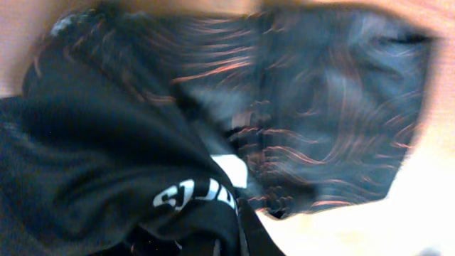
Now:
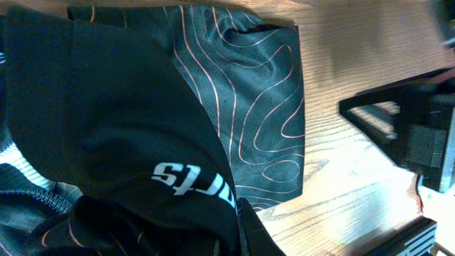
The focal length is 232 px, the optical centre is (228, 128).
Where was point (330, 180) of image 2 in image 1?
[411, 191]
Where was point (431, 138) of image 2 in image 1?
out of view
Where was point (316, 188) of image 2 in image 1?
[397, 195]
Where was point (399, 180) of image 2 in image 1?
out of view
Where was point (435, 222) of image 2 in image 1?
out of view
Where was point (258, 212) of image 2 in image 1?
[347, 206]
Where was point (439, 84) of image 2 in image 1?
out of view
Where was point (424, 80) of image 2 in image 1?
out of view
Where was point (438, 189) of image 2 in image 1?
out of view
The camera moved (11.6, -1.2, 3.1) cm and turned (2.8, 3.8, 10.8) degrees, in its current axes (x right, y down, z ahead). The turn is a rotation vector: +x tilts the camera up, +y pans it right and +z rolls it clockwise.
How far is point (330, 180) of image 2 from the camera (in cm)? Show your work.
Same point in image 1: (411, 191)
Lens distortion: small
With the camera's turn undone = (411, 191) rotated by (-2.8, -3.8, -10.8) degrees = (398, 167)
Parallax in x = 398 − 330 = 68 px
Pixels from centre = 398 − 228 = 170 px
Depth = (focal length × move right − pixels from centre × move ahead) / parallax = (232 × 11.6 − 170 × 3.1) / 68 = (2691.2 − 527) / 68 = 2164.2 / 68 = 31.8 cm
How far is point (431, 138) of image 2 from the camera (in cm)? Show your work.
Same point in image 1: out of view, so can't triangulate
Estimated depth ≈ 13.8 cm
